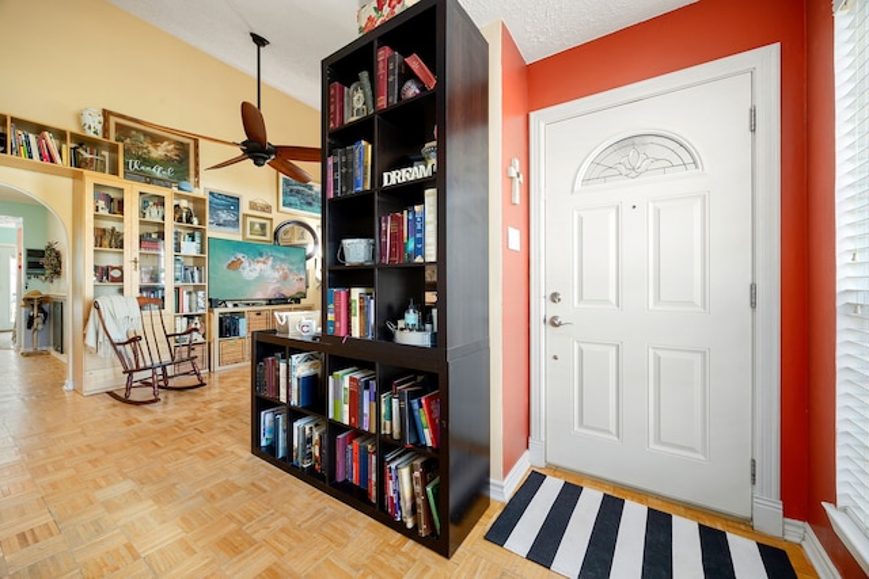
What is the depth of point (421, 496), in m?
1.475
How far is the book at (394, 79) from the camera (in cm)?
159.9
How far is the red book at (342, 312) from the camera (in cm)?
176.6
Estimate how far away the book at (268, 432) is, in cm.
219.1
